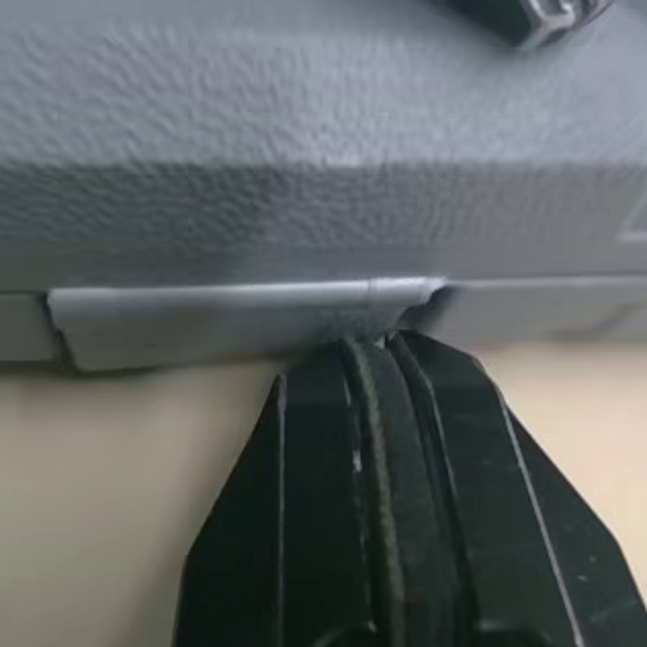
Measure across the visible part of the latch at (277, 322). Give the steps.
Real size ≈ 3.5 cm
Edges: (57, 330), (398, 319)
Size in the image = √((398 - 57)² + (330 - 319)²) = 341 px
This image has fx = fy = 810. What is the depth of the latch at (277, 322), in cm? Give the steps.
Distance from the camera = focal length · real size / size in the image = 810 · 3.5 / 341 = 8.3 cm
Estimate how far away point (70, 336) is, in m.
0.09
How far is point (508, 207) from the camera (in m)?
0.08
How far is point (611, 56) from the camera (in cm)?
7.7
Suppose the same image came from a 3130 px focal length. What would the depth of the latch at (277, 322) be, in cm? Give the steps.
Distance from the camera = focal length · real size / size in the image = 3130 · 3.5 / 341 = 32.1 cm
